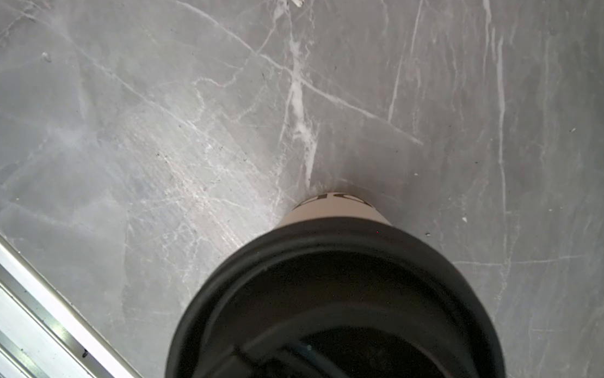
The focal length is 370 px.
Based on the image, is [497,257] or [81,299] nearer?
[497,257]

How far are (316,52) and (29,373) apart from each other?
0.232 m

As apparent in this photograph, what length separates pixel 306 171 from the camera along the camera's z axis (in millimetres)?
188

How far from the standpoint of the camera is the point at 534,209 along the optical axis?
18.3 centimetres

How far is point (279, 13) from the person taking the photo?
0.175 m

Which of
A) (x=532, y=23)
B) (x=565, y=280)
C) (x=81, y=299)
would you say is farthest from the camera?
(x=81, y=299)

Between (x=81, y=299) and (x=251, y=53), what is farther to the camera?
(x=81, y=299)

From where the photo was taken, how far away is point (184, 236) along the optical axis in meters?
0.200

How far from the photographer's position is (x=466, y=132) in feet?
0.585

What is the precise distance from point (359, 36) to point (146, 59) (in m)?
0.102

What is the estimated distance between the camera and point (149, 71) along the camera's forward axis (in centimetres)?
18.5

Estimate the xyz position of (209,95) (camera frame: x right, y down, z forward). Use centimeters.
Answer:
(-4.4, -4.2, 18.5)

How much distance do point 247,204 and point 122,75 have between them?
0.082m

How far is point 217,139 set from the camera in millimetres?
189

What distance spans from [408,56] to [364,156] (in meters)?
0.049

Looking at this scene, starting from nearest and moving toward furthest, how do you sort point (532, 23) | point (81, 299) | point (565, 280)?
point (532, 23)
point (565, 280)
point (81, 299)

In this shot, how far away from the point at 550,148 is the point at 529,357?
114 mm

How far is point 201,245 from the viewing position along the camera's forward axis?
201 millimetres

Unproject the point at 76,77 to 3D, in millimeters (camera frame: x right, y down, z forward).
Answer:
(-106, -49, 188)

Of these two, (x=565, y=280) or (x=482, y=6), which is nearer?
(x=482, y=6)

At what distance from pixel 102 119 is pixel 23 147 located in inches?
1.67

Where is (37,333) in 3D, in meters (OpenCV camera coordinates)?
(-0.146, 0.076, 0.218)

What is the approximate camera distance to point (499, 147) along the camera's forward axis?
0.585 ft
